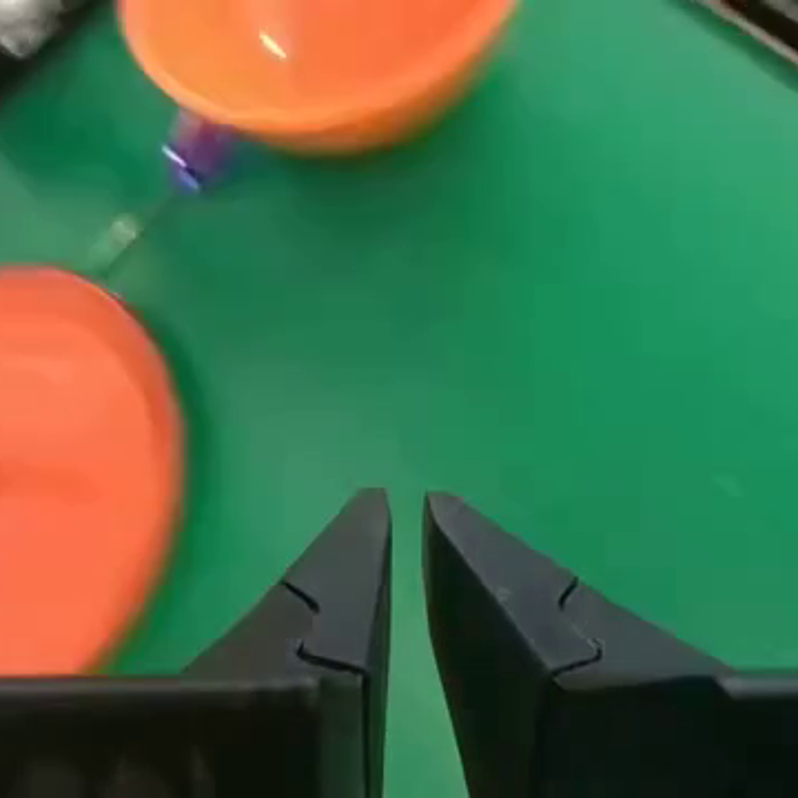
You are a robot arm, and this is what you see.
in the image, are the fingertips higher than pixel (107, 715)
Yes.
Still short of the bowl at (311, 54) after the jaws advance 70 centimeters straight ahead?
No.
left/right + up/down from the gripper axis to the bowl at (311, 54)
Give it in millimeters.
37 millimeters left, 98 millimeters up.
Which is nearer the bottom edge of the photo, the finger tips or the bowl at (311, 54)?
The finger tips.
